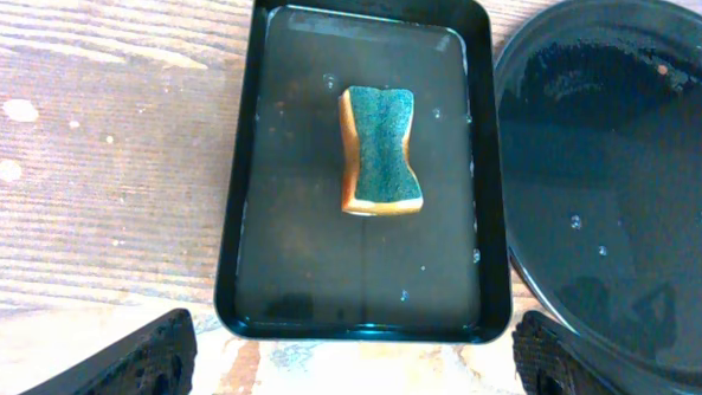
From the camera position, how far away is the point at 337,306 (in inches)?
10.49

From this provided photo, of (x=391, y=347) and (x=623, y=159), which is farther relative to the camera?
(x=623, y=159)

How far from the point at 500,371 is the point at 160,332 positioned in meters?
0.260

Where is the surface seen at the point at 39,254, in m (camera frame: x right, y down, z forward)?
(-0.202, 0.037, 0.250)

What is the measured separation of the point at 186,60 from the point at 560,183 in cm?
32.0

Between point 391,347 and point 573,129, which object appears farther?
point 573,129

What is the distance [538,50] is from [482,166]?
139mm

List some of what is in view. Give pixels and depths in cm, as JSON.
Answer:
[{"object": "smaller rectangular black tray", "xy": [240, 219], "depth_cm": 27.0}]

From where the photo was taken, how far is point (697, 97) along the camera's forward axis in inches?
14.50

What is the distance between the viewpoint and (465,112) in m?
0.321

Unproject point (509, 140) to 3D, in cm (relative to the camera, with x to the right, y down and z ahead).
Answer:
(13.3, -4.8, 32.0)

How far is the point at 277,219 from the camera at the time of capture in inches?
10.86

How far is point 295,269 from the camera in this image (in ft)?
0.882

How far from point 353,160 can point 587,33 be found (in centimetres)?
27.8

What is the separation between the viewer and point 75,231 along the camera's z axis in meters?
0.257

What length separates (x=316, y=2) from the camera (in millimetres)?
323

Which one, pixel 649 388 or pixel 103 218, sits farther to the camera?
pixel 103 218

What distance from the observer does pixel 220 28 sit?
0.315m
